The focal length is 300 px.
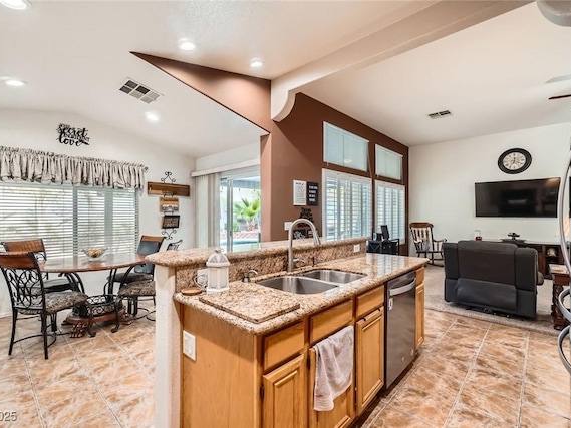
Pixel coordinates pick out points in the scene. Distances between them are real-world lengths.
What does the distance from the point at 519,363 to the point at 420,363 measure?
855 mm

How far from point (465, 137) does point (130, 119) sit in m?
6.84

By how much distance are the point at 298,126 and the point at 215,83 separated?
1372 millimetres

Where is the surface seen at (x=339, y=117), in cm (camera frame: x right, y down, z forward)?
(93, -166, 516)

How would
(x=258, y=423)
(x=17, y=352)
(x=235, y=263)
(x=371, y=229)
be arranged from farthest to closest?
1. (x=371, y=229)
2. (x=17, y=352)
3. (x=235, y=263)
4. (x=258, y=423)

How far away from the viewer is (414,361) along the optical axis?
2.70 metres

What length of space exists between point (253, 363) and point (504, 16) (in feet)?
11.3

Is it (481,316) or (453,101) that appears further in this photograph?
(453,101)

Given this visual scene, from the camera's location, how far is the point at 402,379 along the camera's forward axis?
7.90 feet

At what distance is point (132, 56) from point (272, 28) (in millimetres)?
1351

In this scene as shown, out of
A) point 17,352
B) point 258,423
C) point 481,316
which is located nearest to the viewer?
point 258,423

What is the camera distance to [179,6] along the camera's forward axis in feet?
7.19

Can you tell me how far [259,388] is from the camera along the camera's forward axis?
47.4 inches

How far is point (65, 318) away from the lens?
11.9 feet

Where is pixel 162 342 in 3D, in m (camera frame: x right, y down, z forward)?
(-0.66, 0.68, 1.57)

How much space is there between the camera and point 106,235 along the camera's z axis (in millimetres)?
4845

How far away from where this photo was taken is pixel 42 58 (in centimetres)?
277

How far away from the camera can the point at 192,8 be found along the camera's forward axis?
222cm

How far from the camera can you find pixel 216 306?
4.41 ft

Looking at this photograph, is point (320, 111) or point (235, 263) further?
point (320, 111)

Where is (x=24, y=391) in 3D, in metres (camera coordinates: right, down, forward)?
(-1.98, 1.34, 2.23)

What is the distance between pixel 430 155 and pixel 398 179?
1040 millimetres

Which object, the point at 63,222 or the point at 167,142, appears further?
the point at 167,142
